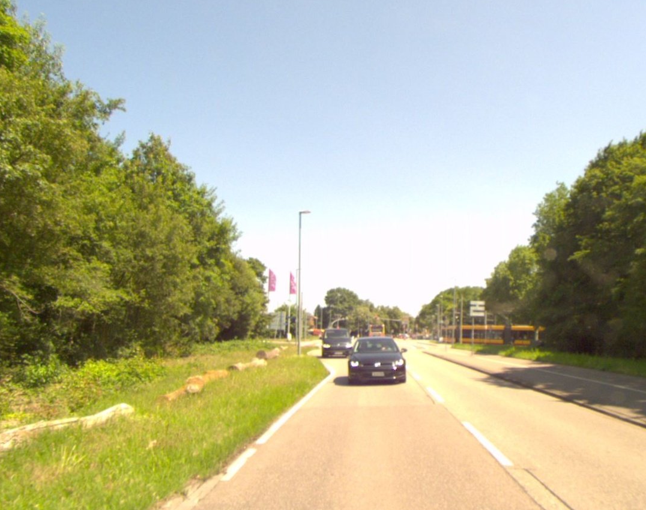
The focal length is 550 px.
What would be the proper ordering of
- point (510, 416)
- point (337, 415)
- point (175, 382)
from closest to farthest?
point (510, 416) < point (337, 415) < point (175, 382)

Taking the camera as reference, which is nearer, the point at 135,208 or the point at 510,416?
the point at 510,416

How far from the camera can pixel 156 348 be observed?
81.3ft

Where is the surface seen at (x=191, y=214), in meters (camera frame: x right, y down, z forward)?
(-6.81, -1.96, 30.25)

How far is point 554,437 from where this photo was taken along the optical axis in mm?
8046

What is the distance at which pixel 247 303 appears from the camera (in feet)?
149

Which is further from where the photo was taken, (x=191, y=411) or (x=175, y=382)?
(x=175, y=382)

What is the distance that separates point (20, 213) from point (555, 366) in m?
20.5

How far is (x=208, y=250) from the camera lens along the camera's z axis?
3168 cm

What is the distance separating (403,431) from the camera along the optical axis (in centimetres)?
847

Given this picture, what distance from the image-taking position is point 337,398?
44.9 feet

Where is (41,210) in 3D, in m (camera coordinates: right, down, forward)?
(-6.37, -0.90, 13.36)

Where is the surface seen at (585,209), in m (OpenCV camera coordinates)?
(19.27, -3.26, 39.30)

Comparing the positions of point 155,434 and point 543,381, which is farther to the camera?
point 543,381

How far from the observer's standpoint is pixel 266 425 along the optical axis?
9076 millimetres

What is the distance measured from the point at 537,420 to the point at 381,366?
23.3 feet

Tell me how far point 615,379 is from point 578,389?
3.28 metres

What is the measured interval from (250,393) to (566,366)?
16012 millimetres

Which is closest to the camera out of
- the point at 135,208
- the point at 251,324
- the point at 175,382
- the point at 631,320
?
the point at 175,382

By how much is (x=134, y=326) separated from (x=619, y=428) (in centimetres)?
2098

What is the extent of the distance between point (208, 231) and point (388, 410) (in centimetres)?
2204

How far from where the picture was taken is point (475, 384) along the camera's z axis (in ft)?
55.2

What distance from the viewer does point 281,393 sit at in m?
12.2
